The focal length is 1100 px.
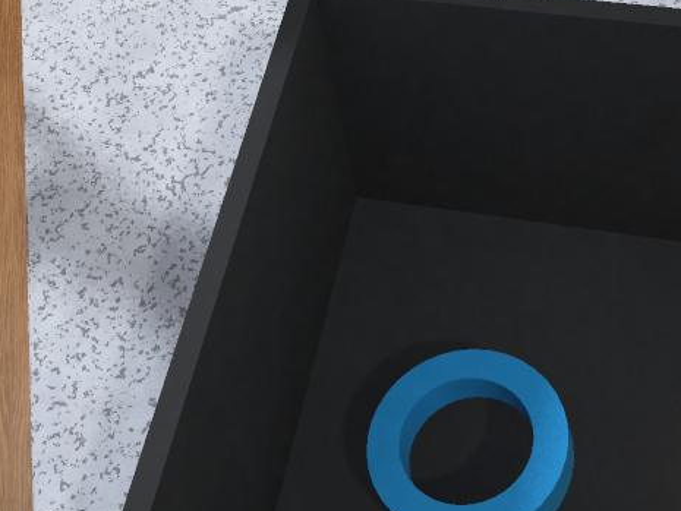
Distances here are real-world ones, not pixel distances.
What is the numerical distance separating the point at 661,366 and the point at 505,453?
114 millimetres

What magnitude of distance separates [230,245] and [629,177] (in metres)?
0.284

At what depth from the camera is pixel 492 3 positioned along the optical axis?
57.2cm

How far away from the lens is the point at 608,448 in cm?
67.5

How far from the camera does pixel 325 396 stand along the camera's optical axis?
714mm

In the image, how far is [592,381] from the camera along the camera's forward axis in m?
0.696

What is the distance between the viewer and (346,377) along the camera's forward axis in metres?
0.718

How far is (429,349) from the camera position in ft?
2.362

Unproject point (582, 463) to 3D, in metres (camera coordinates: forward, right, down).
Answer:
(0.673, 0.147, 0.126)

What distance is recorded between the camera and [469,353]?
64.3 cm

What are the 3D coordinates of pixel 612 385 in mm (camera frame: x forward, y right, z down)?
(693, 171, 82)

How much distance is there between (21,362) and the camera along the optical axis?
64.36 inches

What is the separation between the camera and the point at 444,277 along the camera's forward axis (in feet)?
2.438

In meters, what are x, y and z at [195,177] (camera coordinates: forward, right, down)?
(0.812, -0.107, -0.057)
